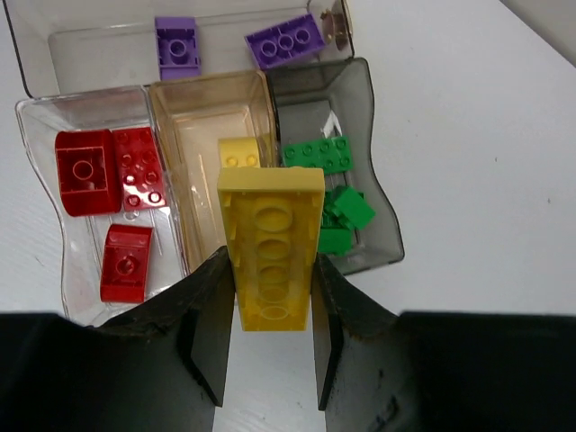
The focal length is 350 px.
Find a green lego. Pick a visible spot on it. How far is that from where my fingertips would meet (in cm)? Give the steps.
Where the fingertips would meet: at (273, 258), depth ≈ 14.9 cm
Green lego: at (346, 206), depth ≈ 27.2 cm
Ahead = object depth - fingertip depth = 27.2 - 14.9 = 12.3 cm
Right of the fingertips ≈ 5.1 cm
Down from the fingertips ≈ -2.6 cm
Straight-line distance = √(ahead² + right² + down²) = √(12.3² + 5.1² + (-2.6)²) = 13.6 cm
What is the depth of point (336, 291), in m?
0.10
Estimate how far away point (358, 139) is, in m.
0.30
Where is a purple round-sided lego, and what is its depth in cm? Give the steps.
Position in the image: (178, 51)
Edge pixels: (176, 40), (180, 64)
Span in the image = √((180 - 176)² + (64 - 40)²) = 24 px
Real span ≈ 1.9 cm
Distance = focal length · real span / span in the image = 350 · 1.9 / 24 = 27.7 cm
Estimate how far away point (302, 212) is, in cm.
11.4
